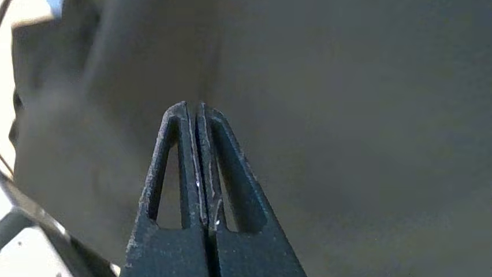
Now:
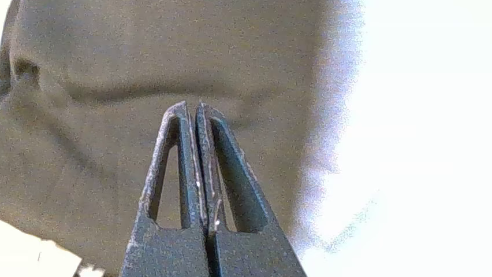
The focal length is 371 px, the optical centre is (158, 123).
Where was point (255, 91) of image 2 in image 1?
[489, 134]
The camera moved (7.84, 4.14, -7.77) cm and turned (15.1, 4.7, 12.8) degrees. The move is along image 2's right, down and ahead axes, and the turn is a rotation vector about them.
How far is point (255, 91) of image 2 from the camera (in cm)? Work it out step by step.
Match in image 1: (489, 134)
Lens distortion: too large to triangulate
Estimated depth ≈ 26.2 cm
